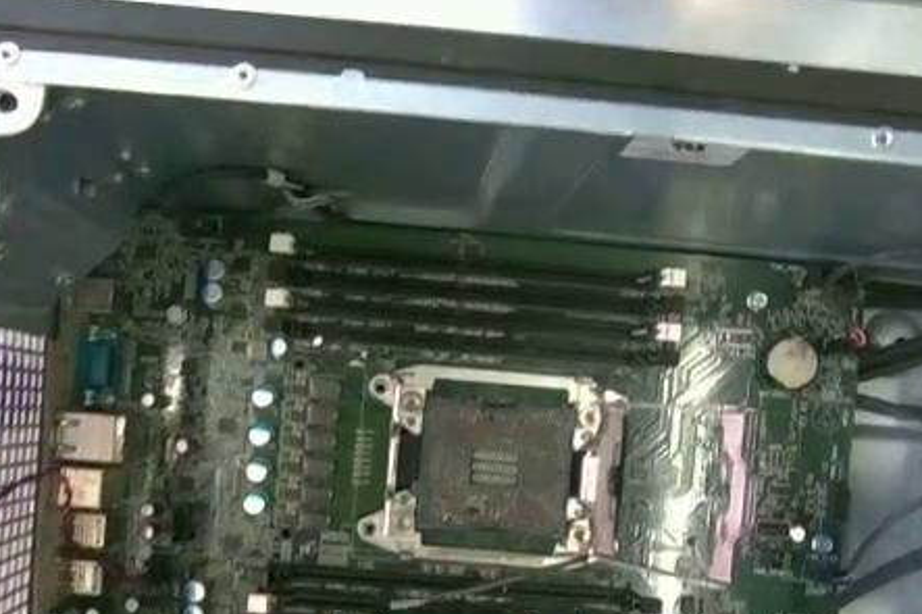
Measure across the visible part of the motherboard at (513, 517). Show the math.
True size ≈ 30.2 cm
Edges: (66, 515), (842, 520)
Size in the image = √((842 − 66)² + (520 − 515)²) = 776 px
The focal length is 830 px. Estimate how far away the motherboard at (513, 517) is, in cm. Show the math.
Depth = focal length × true size ÷ size in the image = 830 × 30.2 ÷ 776 = 32.3 cm
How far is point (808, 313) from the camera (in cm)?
32.9
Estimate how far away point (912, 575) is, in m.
0.34
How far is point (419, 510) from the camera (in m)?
0.32
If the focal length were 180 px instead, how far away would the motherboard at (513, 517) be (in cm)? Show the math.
Depth = focal length × true size ÷ size in the image = 180 × 30.2 ÷ 776 = 7.0 cm
